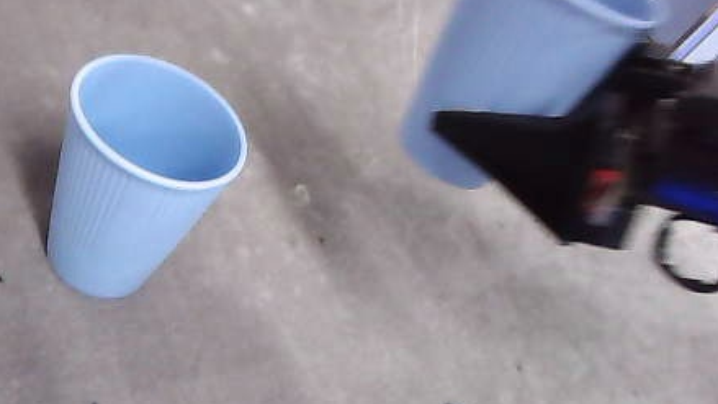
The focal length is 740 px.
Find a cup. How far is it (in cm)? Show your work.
Pixel: (154, 144)
Edge pixels: (131, 292), (167, 62)
Span in the image = √((167 - 131)² + (292 - 62)²) = 233 px
Physical span ≈ 11.8 cm
Depth = focal length · physical span / span in the image = 740 · 11.8 / 233 = 37.5 cm
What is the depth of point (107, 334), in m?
0.38
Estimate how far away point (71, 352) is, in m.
0.37
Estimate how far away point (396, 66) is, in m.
0.70
